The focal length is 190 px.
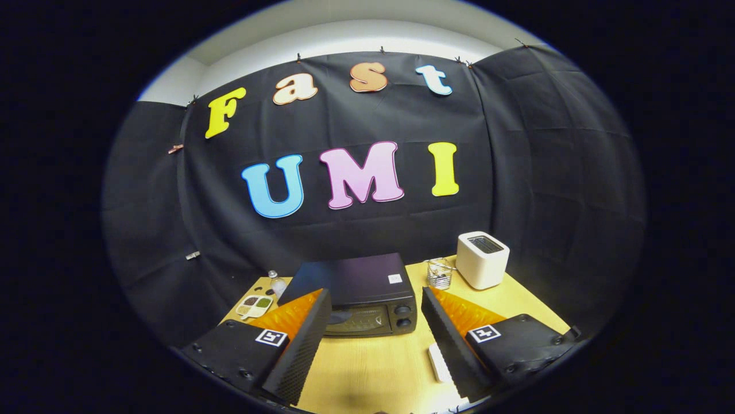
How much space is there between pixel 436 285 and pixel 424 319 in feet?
0.545

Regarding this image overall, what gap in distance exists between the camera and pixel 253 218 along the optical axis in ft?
2.730

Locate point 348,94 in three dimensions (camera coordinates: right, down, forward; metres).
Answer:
(-0.122, -0.691, 0.759)

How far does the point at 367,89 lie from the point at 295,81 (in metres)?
0.406

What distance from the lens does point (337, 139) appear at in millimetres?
809

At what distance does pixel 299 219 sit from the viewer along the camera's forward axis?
2.835ft

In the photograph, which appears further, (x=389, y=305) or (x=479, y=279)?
(x=479, y=279)

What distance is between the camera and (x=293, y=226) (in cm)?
86.6

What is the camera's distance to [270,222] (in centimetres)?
84.5

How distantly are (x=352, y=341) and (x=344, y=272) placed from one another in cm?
24.2

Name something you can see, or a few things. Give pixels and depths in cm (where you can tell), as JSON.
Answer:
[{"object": "black toaster oven", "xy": [358, 293], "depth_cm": 39.0}, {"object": "small bottle", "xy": [277, 283], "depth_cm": 53.2}, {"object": "white slot toaster", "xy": [482, 259], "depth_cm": 49.0}, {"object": "small wire basket", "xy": [438, 273]}, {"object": "wooden table", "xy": [372, 368]}]

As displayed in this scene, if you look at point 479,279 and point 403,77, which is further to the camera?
point 403,77

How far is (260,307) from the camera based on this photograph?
0.550 m

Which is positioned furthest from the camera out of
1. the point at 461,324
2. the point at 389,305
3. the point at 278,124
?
the point at 278,124

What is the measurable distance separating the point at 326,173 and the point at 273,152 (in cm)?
30.3

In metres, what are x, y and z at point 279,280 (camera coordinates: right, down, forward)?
(-0.315, 0.255, 0.541)

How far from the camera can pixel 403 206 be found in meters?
0.909

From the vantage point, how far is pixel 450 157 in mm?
886
